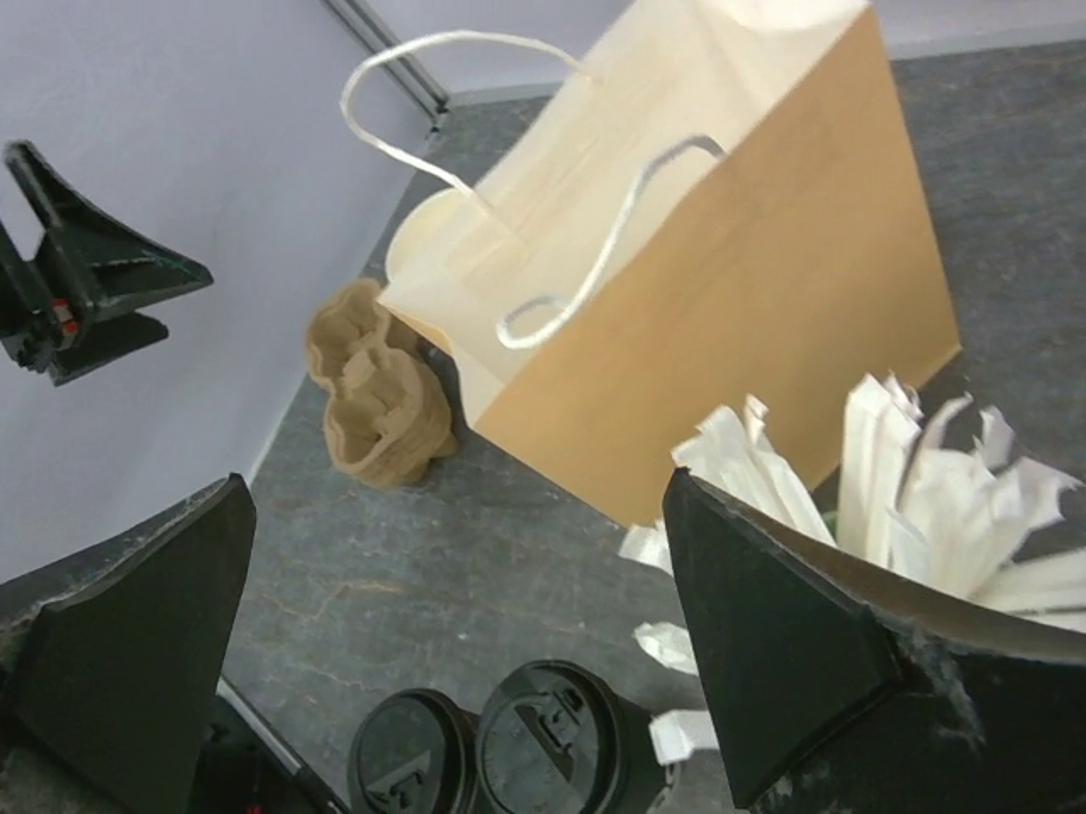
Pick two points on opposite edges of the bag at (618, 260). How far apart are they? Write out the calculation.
Physical size ~ 24.5 cm
Opposite edges: (396, 314), (920, 188)
Size in pixels = sqrt((920 - 396)**2 + (314 - 188)**2) = 539 px
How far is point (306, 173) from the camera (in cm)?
89.2
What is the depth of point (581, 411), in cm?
31.1
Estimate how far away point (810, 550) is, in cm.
10.3
